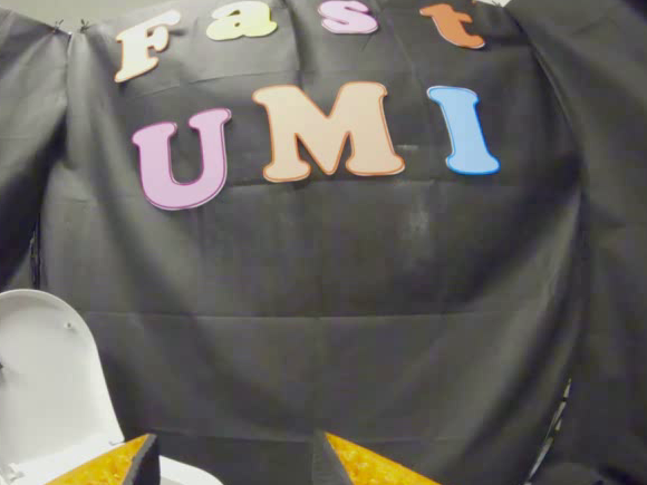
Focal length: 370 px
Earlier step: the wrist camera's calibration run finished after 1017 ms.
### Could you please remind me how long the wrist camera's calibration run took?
The calibration run took 1017 ms.

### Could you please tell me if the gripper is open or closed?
It's open.

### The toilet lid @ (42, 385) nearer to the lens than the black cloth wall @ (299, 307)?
Yes

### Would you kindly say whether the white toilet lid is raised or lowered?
It's raised.

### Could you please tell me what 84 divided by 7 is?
84 divided by 7 is 12.

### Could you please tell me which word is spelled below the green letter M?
The M isn't green; it's peach-orange.

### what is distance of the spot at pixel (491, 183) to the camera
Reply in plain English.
Somewhere near 833mm.

